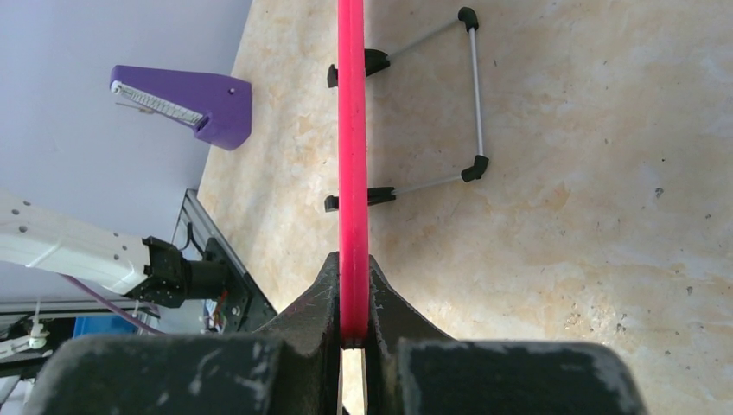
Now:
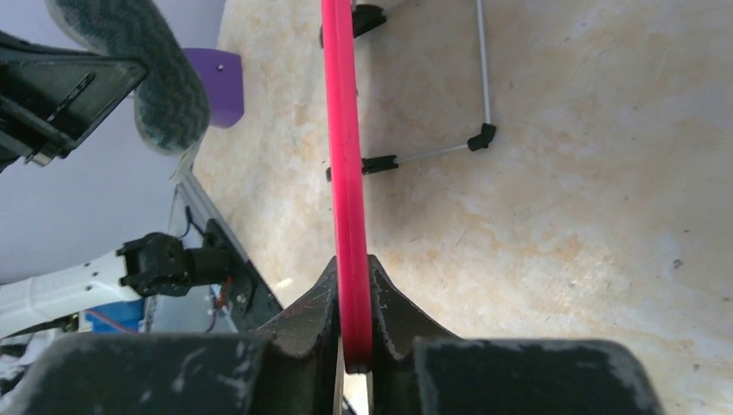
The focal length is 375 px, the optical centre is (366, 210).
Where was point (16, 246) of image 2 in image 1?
[15, 264]
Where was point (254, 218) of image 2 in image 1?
[254, 229]
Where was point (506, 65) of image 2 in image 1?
[490, 48]
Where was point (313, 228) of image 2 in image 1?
[312, 228]
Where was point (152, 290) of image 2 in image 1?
[146, 297]
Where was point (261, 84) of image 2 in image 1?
[269, 104]
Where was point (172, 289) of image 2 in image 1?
[167, 297]
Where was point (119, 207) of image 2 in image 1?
[122, 230]
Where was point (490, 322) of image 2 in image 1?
[486, 287]
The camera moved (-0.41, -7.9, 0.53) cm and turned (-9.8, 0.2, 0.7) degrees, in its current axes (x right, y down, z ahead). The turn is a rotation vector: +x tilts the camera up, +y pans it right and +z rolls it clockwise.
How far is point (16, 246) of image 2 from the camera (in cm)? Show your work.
Match in image 1: (15, 264)
Lens distortion: small
Corrected for the turn = (15, 264) rotated by (9.8, -0.2, -0.7) degrees = (17, 204)
Parallax in y = 204 − 246 = -42 px
Pixels from centre = 204 − 210 = -6 px
Depth = (focal length × move down − pixels from centre × move ahead) ÷ parallax = (375 × (-7.9) − (-6) × 0.53) ÷ (-42) = (-2962.5 − (-3.18)) ÷ (-42) = -2959.32 ÷ (-42) = 70.5 cm
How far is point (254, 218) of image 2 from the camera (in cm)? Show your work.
Match in image 1: (254, 229)
Lens distortion: small
Corrected for the turn = (254, 229) rotated by (9.8, -0.2, -0.7) degrees = (252, 166)
Parallax in y = 166 − 218 = -52 px
Pixels from centre = 166 − 210 = -44 px
Depth = (focal length × move down − pixels from centre × move ahead) ÷ parallax = (375 × (-7.9) − (-44) × 0.53) ÷ (-52) = (-2962.5 − (-23.32)) ÷ (-52) = -2939.18 ÷ (-52) = 56.5 cm
